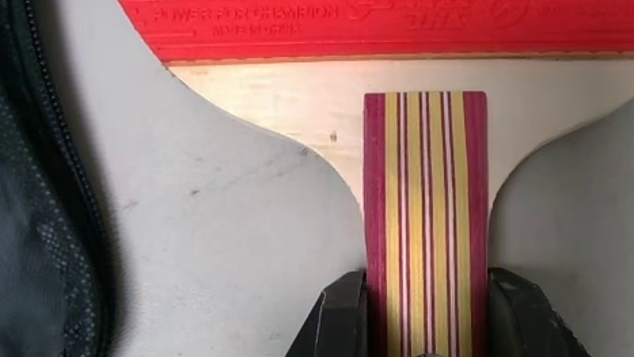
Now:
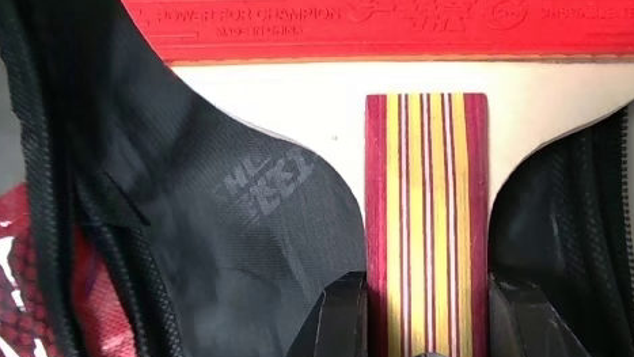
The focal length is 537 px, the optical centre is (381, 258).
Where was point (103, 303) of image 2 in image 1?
out of view
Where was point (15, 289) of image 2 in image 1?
out of view
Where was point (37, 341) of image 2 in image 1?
out of view
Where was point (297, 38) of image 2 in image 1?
moved
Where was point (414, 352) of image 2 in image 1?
moved
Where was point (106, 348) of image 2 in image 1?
out of view
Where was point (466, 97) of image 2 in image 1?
moved
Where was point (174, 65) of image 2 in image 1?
moved
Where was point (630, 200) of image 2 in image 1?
[80, 81]
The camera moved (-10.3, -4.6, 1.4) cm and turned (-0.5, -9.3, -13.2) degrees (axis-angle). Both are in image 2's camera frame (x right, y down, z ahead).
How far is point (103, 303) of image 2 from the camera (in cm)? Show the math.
Match in image 1: out of view, so can't triangulate
Depth ≈ 14.9 cm
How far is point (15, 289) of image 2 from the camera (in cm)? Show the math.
Match in image 1: out of view, so can't triangulate
Depth ≈ 15.4 cm
